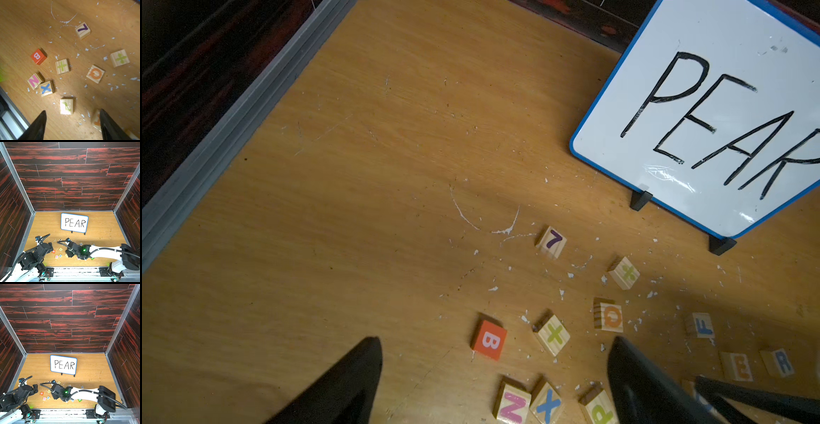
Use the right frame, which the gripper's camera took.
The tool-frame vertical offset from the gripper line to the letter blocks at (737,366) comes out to 9.1 inches down.
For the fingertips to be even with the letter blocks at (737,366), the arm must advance 5.3 inches.
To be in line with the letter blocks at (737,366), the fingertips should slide 13.4 inches right.
